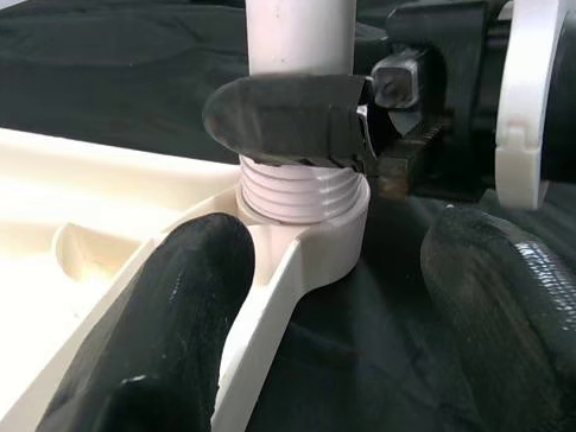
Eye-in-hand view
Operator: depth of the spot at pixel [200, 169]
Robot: approximately 22.5 centimeters
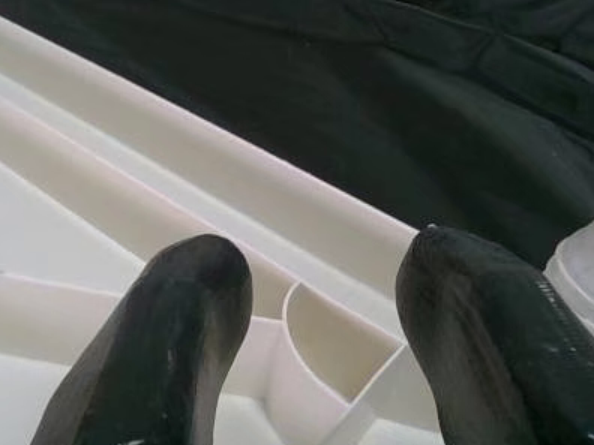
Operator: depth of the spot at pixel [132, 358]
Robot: approximately 6.3 centimeters
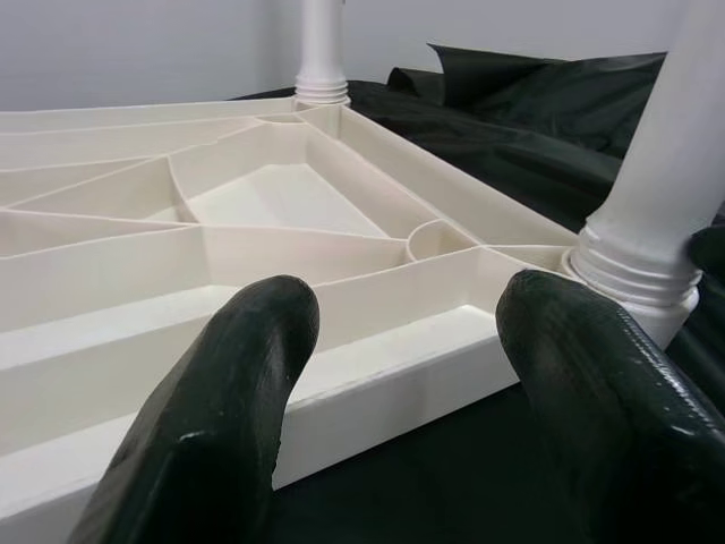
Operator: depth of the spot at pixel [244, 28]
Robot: approximately 51.0 centimeters
